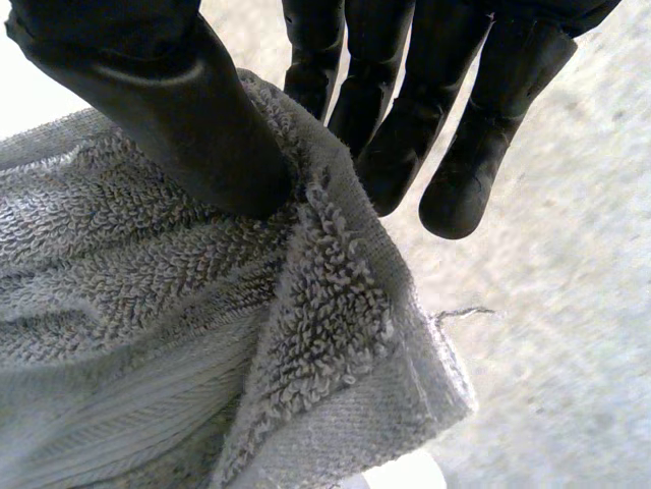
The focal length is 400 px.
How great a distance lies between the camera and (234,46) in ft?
2.575

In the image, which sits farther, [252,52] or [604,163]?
[252,52]

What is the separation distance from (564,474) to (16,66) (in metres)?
1.166

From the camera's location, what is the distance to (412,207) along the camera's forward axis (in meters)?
0.700

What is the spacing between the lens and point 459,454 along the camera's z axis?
71.2 centimetres

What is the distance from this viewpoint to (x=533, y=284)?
25.22 inches

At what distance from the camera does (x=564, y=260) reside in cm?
62.1

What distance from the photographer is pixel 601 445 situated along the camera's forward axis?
2.067 ft

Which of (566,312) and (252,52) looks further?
(252,52)

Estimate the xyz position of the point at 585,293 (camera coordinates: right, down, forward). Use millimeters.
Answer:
(408, 82, 615)

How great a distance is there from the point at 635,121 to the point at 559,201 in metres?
0.144

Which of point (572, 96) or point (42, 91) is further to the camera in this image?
point (42, 91)

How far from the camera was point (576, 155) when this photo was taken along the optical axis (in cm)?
59.9

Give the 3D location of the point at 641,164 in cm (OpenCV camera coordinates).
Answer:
(46.0, -11.0, 57.1)

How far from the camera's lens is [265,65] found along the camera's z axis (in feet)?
2.523

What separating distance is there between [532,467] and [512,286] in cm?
31.1

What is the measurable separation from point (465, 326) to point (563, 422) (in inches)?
8.37

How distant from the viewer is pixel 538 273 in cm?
63.7

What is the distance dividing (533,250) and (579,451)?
33.6 centimetres

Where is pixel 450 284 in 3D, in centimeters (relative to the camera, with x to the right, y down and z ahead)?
(22.0, 7.5, 68.7)

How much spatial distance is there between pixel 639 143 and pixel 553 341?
12.63 inches
